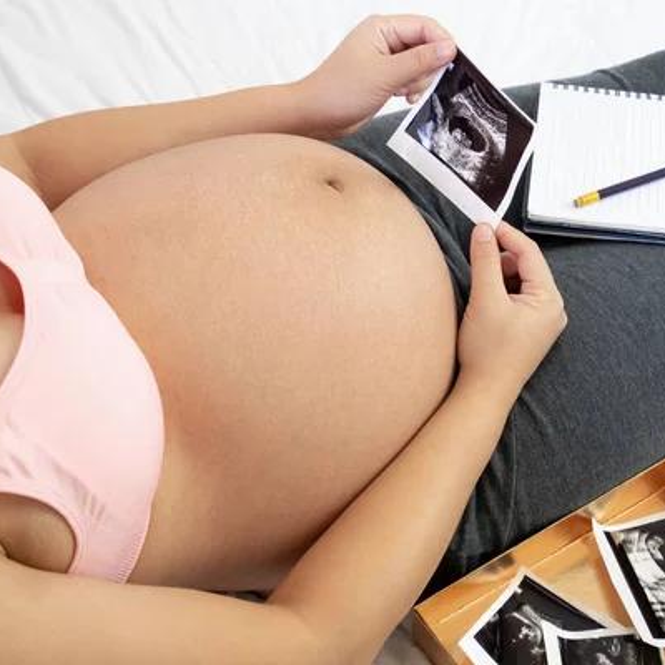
The width of the ultrasound photo located at column 467, row 137 is 10 cm.
